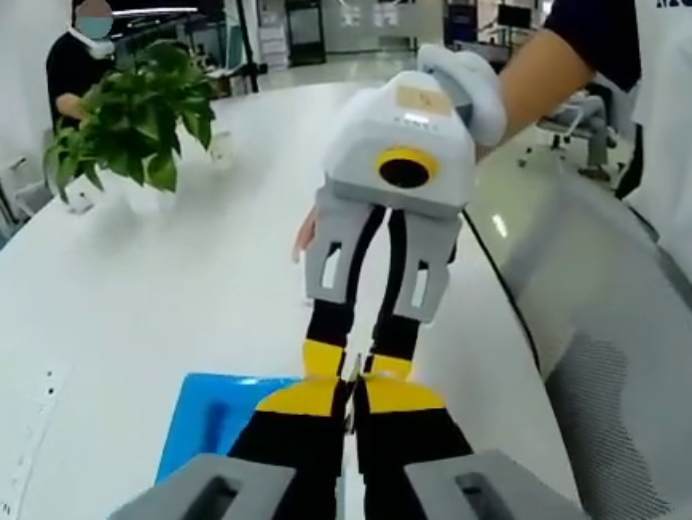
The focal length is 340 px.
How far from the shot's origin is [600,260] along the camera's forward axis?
0.294 m

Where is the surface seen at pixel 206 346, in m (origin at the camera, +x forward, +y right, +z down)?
(0.367, -0.164, 0.106)

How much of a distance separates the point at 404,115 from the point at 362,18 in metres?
6.558

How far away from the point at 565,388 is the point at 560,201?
21.8 cm

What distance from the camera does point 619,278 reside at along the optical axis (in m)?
0.270

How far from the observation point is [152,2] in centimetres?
363.8

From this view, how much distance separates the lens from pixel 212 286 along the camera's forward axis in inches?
17.74

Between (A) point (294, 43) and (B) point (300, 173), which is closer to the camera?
(B) point (300, 173)

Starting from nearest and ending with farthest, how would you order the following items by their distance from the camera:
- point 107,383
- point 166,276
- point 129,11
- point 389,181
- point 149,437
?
point 389,181 → point 149,437 → point 107,383 → point 166,276 → point 129,11

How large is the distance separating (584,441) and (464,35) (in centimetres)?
666.9

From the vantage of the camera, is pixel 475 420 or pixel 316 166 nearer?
pixel 475 420

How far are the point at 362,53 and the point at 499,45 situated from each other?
2.642m

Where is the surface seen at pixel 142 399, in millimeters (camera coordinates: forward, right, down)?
(306, -226, 163)

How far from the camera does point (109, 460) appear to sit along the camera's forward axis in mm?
240

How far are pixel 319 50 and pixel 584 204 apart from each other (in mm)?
6445

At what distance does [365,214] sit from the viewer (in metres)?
0.184

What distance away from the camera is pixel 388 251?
48.3 centimetres

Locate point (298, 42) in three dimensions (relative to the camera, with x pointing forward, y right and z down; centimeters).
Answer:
(537.8, -90.6, -410.0)

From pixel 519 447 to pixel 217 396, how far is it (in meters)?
0.288

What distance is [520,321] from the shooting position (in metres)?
0.361

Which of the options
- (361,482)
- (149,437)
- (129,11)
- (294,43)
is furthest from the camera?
(294,43)

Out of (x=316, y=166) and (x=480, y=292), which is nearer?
(x=480, y=292)

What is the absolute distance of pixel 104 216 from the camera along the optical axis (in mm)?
650
